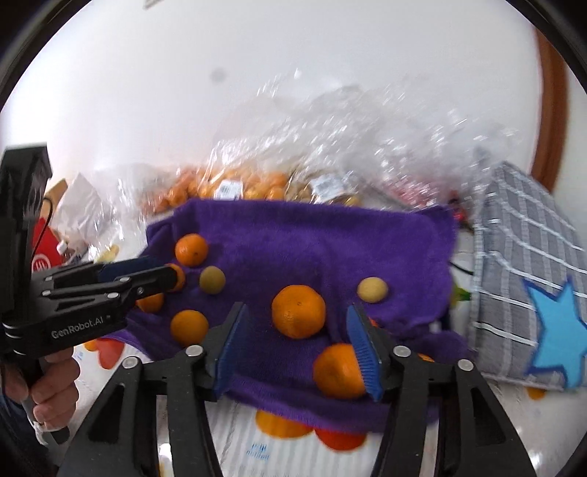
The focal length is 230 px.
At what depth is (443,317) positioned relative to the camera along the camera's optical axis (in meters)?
0.145

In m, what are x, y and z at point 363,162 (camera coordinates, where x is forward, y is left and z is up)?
(0.286, -0.090, 0.120)

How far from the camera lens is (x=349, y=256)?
238 millimetres

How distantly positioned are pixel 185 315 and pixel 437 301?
20.8 cm

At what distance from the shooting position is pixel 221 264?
25.0cm

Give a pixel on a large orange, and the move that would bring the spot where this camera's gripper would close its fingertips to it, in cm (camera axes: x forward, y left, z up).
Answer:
[298, 311], offset (3.2, 0.1, -0.9)

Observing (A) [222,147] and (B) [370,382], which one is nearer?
(B) [370,382]

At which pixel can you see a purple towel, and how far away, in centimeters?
(312, 239), 26.1 centimeters

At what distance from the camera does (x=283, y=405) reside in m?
0.116

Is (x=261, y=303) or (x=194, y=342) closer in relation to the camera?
(x=194, y=342)

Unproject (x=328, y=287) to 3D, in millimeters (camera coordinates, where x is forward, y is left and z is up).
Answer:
(209, -28, -35)

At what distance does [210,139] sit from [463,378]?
49.7cm

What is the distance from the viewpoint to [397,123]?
0.776 ft

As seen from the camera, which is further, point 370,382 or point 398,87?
point 398,87

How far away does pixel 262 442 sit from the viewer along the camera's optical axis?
11.8 centimetres

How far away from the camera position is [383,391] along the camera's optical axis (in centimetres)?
6.0

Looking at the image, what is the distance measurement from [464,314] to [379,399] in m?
0.175

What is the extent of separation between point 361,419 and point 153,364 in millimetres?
114

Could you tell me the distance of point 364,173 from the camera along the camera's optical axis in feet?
0.926

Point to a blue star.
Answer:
(532, 294)
